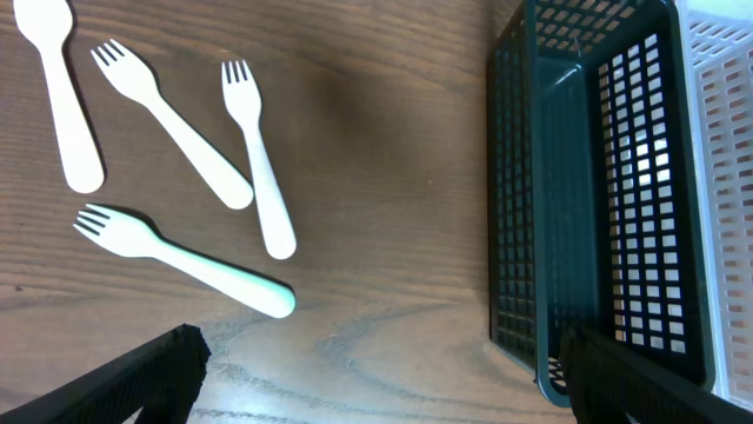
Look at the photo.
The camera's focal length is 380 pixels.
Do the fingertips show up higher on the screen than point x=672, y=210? No
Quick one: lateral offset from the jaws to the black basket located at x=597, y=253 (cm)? 18.9 centimetres to the right
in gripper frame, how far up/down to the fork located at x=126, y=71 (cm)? 4.4 centimetres up
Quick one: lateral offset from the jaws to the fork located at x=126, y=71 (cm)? 18.3 centimetres to the left
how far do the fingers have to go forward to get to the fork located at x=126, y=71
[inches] Around 8.6 inches
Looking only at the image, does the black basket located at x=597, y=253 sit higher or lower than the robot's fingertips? Higher
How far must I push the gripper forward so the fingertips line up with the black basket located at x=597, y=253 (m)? Around 0.211 metres
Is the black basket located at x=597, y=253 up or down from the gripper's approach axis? Down
